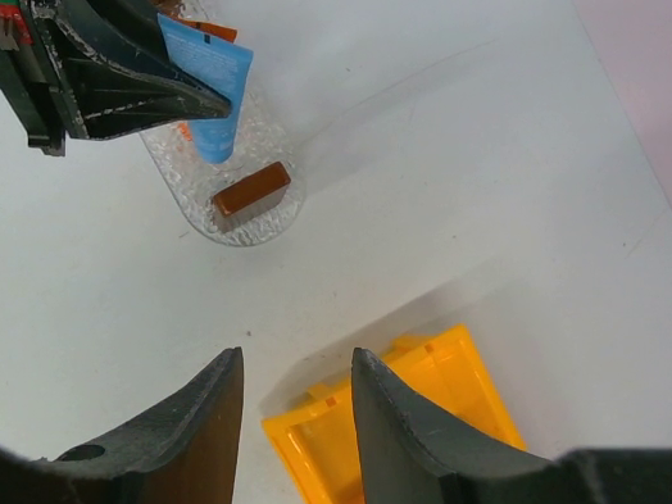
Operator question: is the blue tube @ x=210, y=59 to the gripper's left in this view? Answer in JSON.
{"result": true}
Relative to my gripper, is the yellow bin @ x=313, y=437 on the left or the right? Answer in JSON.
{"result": "right"}
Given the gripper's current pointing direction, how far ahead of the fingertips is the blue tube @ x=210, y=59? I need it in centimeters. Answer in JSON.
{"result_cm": 16.2}
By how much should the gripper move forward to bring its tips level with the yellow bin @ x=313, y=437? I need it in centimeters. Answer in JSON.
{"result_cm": 10.6}
